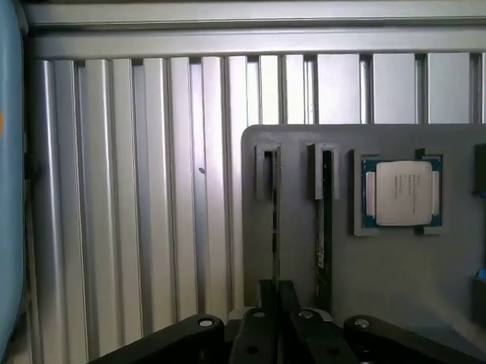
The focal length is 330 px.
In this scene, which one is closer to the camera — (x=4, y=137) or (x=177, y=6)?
(x=4, y=137)

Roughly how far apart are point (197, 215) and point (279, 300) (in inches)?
4.58

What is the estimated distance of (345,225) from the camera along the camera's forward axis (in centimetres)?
22.1

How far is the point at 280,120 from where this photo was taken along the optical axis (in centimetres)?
23.0

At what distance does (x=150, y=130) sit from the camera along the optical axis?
23.1 cm

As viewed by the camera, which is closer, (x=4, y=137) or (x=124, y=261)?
(x=4, y=137)

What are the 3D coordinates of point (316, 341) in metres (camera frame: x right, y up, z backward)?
(0.020, -0.044, -0.089)

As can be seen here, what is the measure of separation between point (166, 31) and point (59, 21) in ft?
0.238

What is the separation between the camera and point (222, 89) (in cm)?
23.1

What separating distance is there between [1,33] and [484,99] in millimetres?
312

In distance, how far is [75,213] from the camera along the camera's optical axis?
23.1 cm

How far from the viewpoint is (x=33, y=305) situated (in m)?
0.232

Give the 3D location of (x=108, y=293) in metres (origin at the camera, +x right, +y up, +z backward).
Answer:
(-0.096, -0.079, -0.231)

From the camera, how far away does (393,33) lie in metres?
0.229

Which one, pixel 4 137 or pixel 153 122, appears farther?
pixel 153 122

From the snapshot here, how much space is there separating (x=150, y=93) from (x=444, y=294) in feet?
0.820

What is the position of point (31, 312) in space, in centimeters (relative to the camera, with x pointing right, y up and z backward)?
(-15.1, -9.3, -23.1)

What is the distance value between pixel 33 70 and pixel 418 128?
26.9 cm

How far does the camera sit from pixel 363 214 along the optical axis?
0.211 m

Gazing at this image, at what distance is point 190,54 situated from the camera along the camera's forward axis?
0.230 meters

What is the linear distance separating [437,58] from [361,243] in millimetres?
143
